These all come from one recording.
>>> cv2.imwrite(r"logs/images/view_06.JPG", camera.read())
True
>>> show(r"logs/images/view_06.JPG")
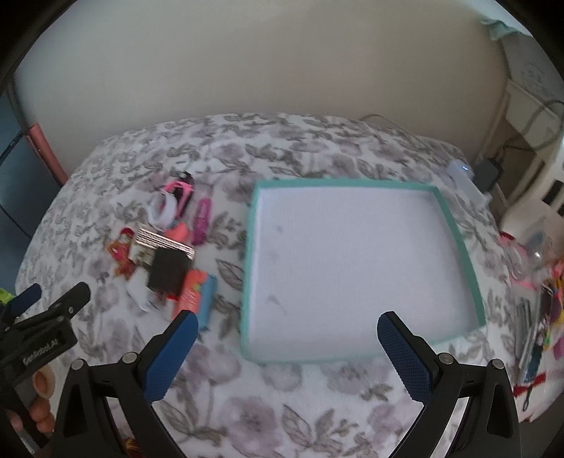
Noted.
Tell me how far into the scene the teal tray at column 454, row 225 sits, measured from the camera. 24.8 cm
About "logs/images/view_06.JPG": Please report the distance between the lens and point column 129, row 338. 21.6 cm
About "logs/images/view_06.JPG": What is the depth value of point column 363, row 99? 41.5 cm
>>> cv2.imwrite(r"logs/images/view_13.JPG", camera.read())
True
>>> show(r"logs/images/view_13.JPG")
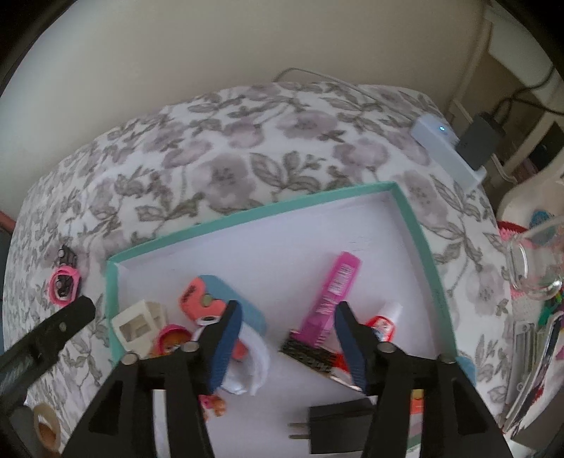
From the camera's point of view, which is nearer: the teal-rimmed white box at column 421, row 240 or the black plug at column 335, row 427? the black plug
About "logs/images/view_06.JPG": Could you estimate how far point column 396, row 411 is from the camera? 16.3 cm
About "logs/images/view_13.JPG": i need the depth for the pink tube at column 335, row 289 15.5 cm
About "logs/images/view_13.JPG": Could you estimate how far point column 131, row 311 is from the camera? 14.5 cm
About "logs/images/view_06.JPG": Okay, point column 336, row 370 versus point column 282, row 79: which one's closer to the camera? point column 336, row 370
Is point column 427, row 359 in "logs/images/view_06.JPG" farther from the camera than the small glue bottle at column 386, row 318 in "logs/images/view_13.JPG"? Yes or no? no
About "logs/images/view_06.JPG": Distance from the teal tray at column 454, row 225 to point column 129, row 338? 48.4 cm
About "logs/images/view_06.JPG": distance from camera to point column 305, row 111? 47.5 cm
